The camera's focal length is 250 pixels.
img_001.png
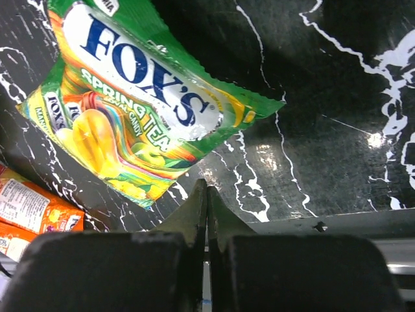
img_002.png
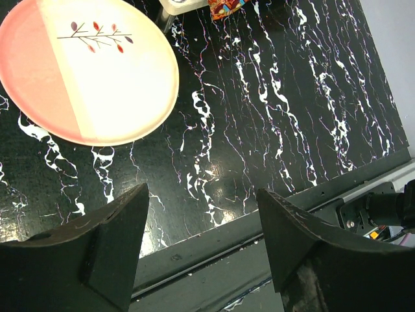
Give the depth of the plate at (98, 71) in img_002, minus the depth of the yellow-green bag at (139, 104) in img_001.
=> 7 in
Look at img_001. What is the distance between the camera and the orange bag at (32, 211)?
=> 12 in
